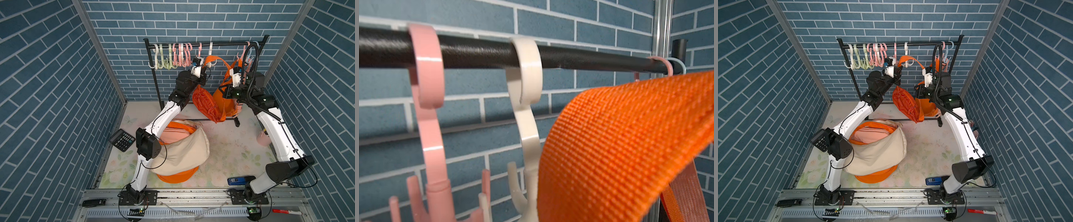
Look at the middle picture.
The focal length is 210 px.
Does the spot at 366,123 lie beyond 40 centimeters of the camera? nope
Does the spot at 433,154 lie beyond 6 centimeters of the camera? yep
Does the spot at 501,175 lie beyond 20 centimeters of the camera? yep
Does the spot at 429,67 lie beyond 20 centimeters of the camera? nope
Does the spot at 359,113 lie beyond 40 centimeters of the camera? nope
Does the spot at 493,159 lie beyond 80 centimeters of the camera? nope
